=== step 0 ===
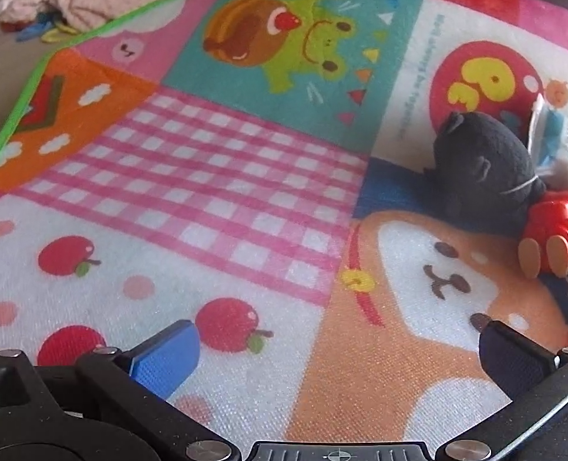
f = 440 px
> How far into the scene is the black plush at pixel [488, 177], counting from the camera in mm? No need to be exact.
272 mm
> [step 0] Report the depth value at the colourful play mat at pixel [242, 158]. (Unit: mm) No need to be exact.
313 mm
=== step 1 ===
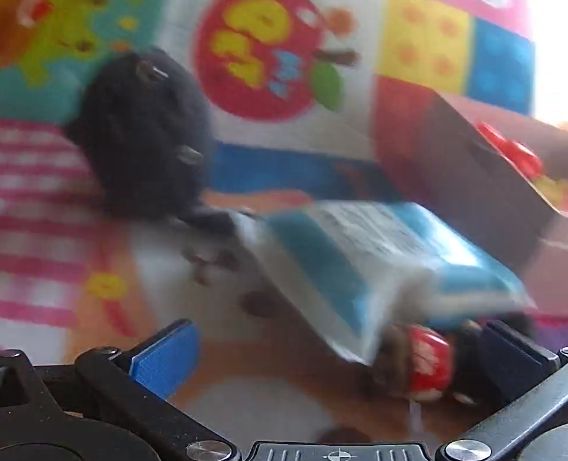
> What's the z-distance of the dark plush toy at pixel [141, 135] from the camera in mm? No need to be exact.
188 mm
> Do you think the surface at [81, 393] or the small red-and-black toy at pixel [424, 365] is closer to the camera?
the surface at [81, 393]
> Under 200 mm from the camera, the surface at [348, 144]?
no
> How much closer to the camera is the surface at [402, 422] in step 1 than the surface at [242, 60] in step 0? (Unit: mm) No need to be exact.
220 mm
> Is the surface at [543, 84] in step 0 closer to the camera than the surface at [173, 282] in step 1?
no
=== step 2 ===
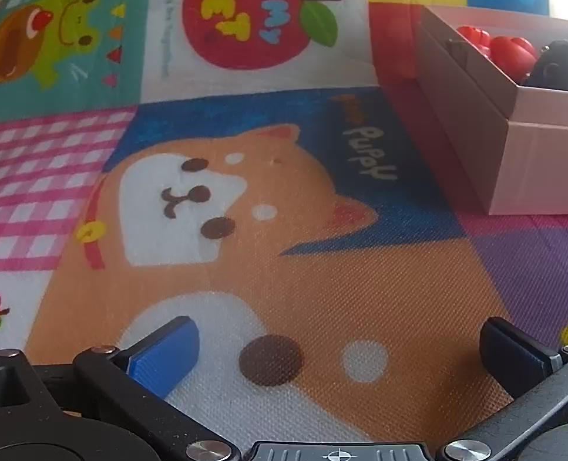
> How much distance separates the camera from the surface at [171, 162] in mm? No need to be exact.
263 mm
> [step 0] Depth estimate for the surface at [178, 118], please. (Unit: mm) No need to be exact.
349 mm
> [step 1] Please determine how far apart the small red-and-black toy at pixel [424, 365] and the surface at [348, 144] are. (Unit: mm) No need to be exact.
249 mm
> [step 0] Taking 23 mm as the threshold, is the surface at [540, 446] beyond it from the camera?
yes
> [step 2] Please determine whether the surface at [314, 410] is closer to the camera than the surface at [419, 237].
yes
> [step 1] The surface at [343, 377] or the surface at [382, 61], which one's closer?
the surface at [343, 377]
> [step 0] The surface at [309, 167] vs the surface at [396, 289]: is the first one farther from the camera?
yes
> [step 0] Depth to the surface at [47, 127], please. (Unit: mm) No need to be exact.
300 mm
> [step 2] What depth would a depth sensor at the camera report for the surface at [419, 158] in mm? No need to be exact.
247 mm
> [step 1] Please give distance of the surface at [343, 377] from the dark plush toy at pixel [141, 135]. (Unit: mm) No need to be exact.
136 mm
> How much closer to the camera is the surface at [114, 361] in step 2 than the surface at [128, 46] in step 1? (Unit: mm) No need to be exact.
223 mm
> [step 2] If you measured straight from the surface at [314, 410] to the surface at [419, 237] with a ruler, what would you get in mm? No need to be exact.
97 mm
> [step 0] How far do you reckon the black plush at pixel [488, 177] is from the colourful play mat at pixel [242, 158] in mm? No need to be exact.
173 mm
